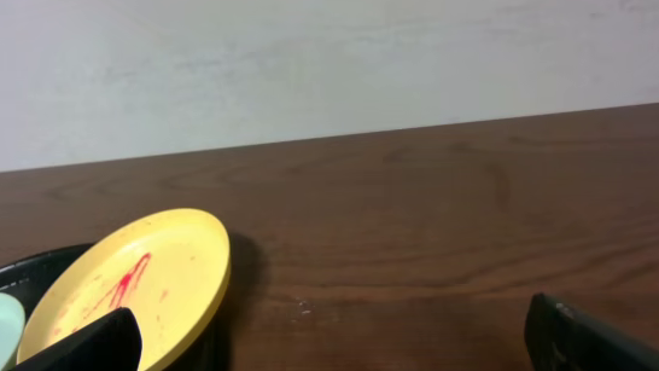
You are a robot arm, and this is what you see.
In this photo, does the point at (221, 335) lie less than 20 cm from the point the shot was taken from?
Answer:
no
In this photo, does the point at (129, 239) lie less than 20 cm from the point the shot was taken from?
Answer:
no
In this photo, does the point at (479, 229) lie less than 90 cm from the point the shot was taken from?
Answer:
yes
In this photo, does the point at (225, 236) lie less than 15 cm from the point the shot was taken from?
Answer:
no
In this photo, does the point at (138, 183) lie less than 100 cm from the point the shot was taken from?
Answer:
yes
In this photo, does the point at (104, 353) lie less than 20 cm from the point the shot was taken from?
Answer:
yes
